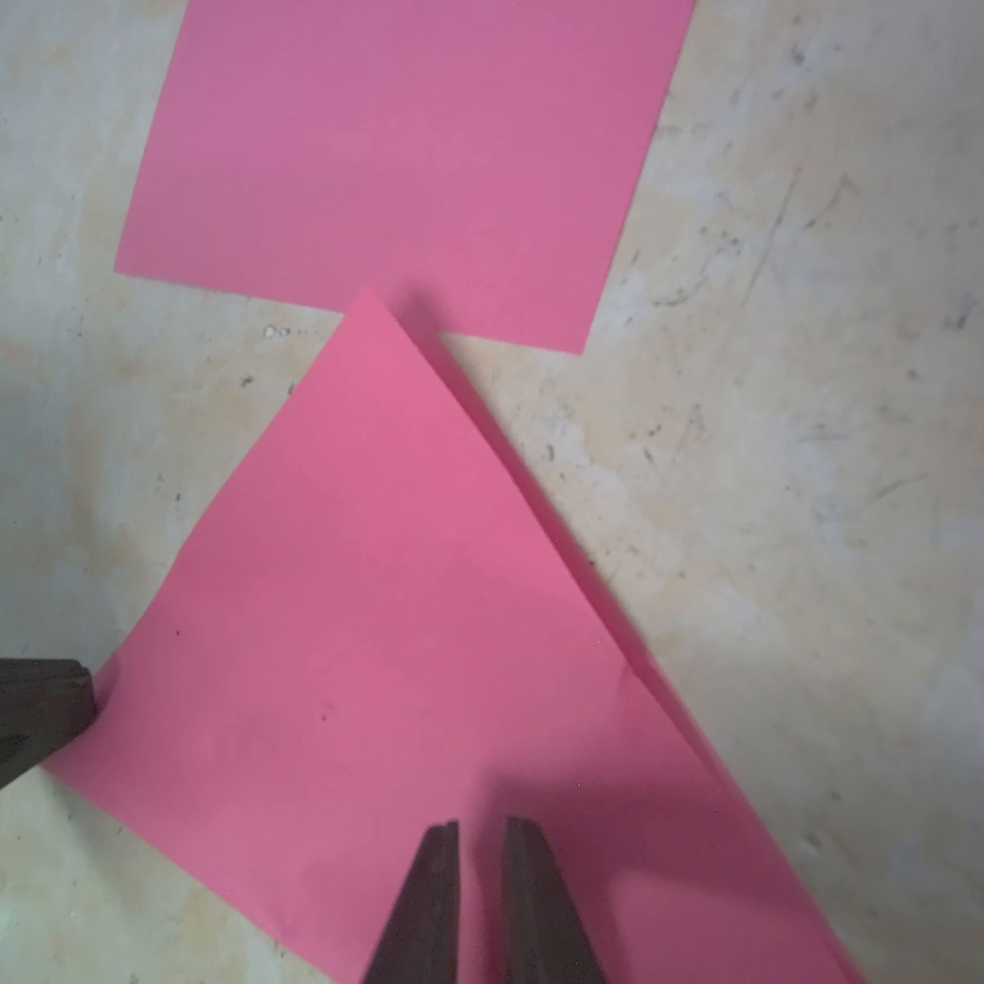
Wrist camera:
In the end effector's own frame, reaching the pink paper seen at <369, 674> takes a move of 25 millimetres left, 11 millimetres up and 25 millimetres forward.
